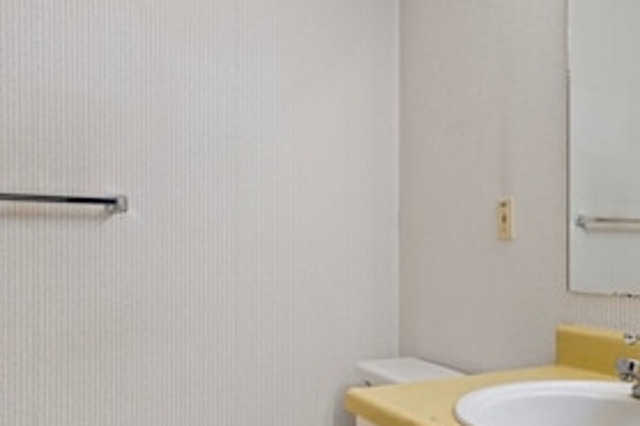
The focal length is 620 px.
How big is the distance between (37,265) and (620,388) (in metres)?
1.38

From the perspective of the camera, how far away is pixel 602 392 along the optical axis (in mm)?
978

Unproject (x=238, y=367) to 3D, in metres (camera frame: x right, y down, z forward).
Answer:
(-0.22, 0.45, 1.82)

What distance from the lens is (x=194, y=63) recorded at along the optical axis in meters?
1.84

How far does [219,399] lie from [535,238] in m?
0.99

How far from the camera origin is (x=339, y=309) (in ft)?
6.37

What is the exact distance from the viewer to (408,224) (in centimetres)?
197

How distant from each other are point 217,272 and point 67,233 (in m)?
0.38

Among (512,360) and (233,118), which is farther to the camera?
(233,118)

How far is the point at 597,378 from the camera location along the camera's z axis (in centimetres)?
112

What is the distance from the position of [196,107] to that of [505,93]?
85 centimetres

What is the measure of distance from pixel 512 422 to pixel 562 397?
11 centimetres

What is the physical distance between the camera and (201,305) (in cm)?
180

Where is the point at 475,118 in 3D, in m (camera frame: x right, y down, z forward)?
(0.43, -0.25, 1.65)

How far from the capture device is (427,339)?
184 cm

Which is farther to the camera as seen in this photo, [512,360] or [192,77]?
[192,77]

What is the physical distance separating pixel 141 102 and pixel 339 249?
69 cm

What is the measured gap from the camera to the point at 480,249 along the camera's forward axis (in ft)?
5.30

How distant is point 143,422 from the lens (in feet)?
5.66

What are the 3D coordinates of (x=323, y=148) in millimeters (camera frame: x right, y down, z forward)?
(28, -191, 1958)
